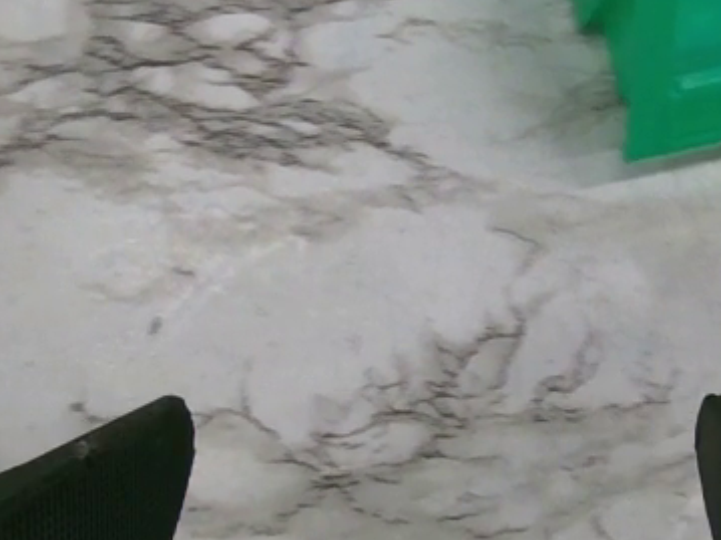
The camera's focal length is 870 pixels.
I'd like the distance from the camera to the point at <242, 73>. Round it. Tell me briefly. Depth: 0.30 m.
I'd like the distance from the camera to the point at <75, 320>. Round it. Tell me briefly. Depth: 0.30 m.
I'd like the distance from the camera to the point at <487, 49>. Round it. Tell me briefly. Depth: 0.29 m.
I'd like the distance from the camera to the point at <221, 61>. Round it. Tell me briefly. Depth: 0.30 m.
